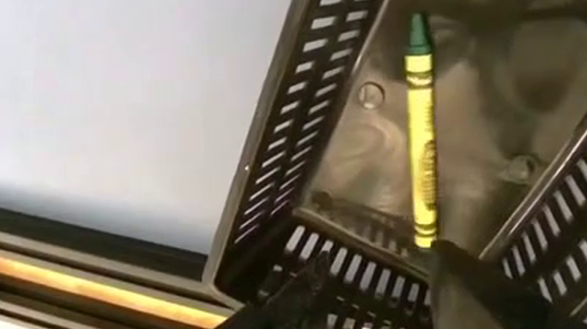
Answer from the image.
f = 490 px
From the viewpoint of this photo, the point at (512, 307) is 0.071m away.
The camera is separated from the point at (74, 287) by 0.299m.
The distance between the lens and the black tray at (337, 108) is 0.194m.
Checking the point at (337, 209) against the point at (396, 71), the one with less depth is the point at (396, 71).
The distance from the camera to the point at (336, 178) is 0.209m.
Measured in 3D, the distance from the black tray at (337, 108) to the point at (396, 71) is 0.027m.
